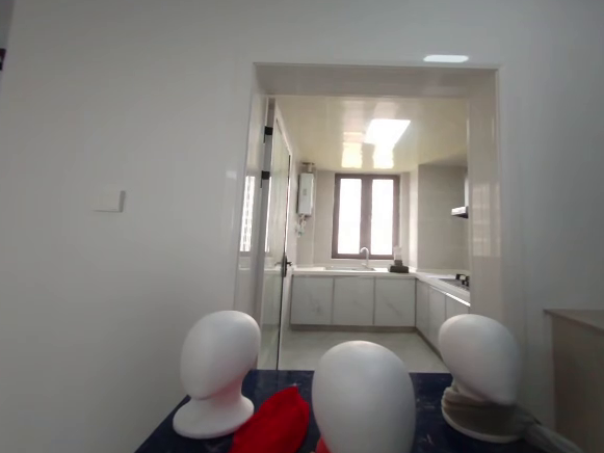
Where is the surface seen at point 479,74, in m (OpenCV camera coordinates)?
(0.598, -0.677, 1.011)

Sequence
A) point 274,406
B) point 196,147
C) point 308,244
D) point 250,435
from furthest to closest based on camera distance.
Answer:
1. point 308,244
2. point 196,147
3. point 274,406
4. point 250,435

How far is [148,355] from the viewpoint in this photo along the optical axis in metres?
1.083

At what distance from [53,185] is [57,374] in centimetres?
77.7

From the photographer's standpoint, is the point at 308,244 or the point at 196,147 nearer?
the point at 196,147

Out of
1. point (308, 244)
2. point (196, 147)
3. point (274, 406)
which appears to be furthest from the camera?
point (308, 244)

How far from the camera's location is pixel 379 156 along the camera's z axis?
413.3 cm

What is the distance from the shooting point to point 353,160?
14.939ft

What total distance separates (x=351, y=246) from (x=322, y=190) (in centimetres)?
114.3

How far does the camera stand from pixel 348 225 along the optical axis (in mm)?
4930

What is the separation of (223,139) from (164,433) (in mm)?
1010

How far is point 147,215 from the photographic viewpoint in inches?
43.33

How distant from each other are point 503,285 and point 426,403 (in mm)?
530

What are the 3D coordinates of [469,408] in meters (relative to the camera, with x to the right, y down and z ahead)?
(0.372, 0.534, 0.722)

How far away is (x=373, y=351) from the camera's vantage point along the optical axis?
0.541m

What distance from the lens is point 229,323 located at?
77.9 cm

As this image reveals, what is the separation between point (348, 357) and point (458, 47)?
1.946 metres

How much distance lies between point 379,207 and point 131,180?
3945 millimetres

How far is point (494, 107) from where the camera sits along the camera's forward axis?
1019 mm

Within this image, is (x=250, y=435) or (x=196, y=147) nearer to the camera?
(x=250, y=435)

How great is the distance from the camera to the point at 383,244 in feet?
15.148

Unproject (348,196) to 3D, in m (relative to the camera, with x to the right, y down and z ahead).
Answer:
(0.699, -0.588, 4.772)

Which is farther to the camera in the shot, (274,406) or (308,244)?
(308,244)
